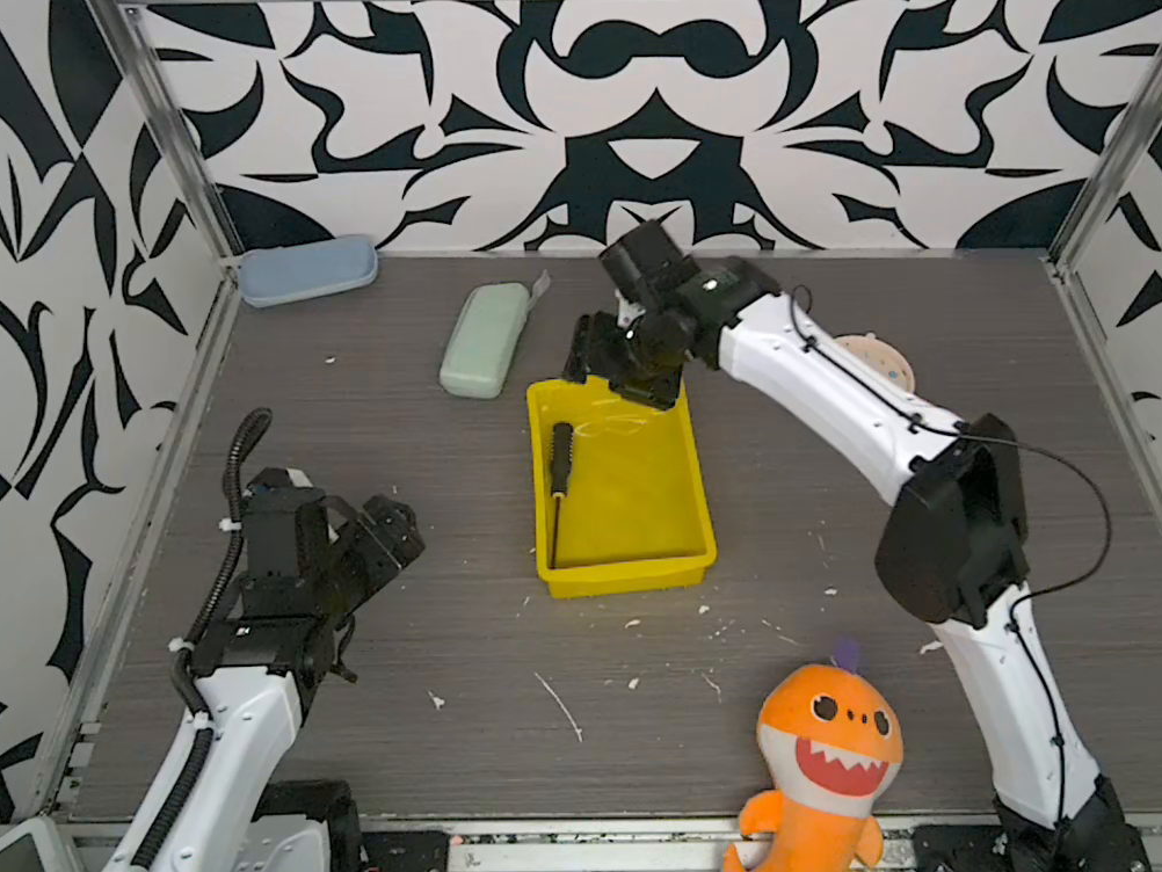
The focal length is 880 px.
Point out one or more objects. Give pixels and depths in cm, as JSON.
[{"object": "black handled screwdriver", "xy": [563, 430], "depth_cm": 102.8}, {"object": "orange shark plush toy", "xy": [827, 728], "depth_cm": 75.2}, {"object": "green zippered case", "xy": [481, 350], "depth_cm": 108.5}]
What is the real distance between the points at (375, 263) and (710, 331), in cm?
66.3
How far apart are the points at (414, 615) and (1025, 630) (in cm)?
58.3
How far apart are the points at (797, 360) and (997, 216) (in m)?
0.753
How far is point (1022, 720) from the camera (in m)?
0.625
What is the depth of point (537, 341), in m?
1.147
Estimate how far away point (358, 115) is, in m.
1.114
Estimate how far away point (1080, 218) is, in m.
1.204
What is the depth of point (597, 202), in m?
1.218
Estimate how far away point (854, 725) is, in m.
0.751
